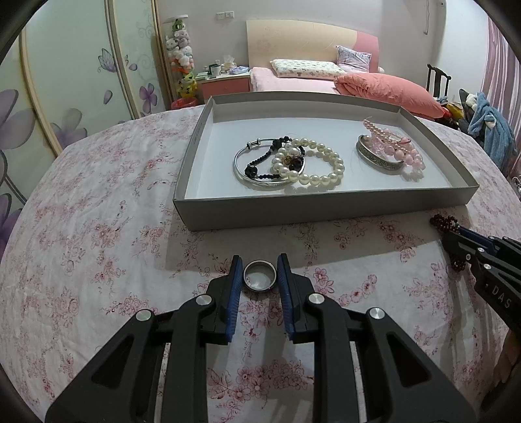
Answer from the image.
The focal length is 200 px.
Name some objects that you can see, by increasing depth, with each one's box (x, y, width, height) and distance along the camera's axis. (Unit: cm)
1. gray shallow box: [173, 92, 306, 138]; 16.8 cm
2. black beaded bracelet: [244, 136, 61, 43]; 17.6 cm
3. white pearl bracelet: [272, 138, 73, 48]; 18.8 cm
4. pink beaded bracelet: [363, 119, 63, 51]; 19.8 cm
5. coral pink blanket: [335, 73, 109, 45]; 82.8 cm
6. white patterned pillow: [270, 59, 76, 21]; 137.3 cm
7. white patterned pillow: [336, 46, 36, 27]; 148.8 cm
8. pink nightstand: [198, 72, 52, 31]; 155.0 cm

